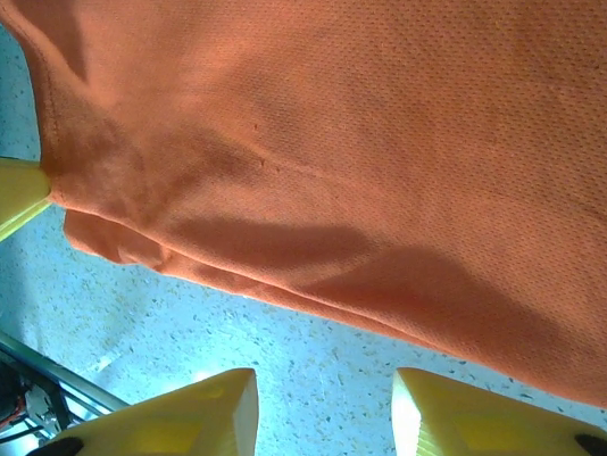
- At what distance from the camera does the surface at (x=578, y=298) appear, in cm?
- 12.5 centimetres
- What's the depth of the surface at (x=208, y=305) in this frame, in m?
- 0.246 metres
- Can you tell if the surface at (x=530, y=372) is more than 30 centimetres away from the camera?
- nope
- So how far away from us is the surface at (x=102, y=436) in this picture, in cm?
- 6.5 centimetres
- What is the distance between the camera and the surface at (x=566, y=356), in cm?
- 13.2 centimetres
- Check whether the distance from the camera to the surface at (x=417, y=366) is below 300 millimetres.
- yep
